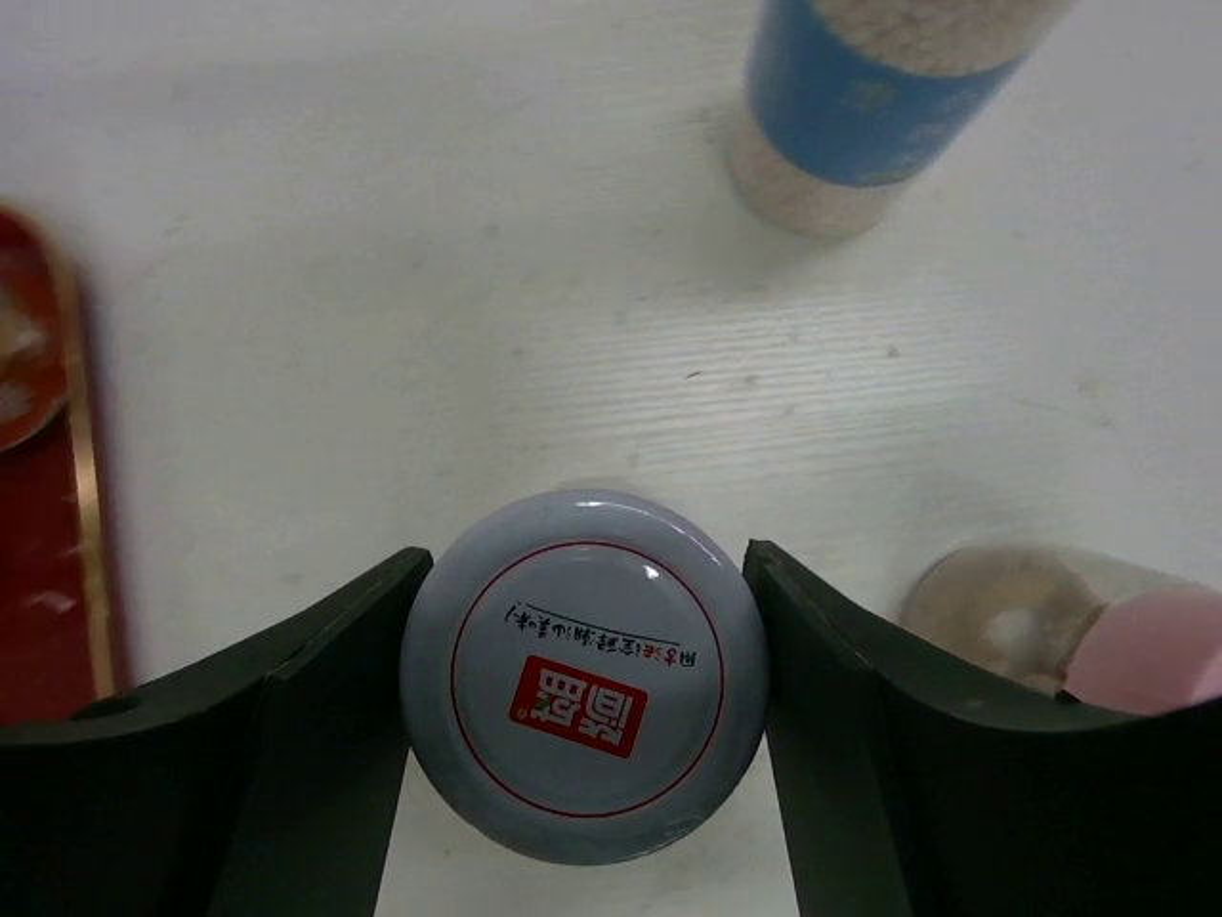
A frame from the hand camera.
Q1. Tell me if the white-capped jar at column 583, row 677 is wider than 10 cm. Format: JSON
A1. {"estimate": false}

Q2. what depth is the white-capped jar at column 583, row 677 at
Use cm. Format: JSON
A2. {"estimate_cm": 11.0}

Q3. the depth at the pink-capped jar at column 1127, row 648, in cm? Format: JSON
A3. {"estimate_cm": 13.8}

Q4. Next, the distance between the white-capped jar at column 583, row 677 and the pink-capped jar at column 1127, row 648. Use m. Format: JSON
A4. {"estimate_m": 0.104}

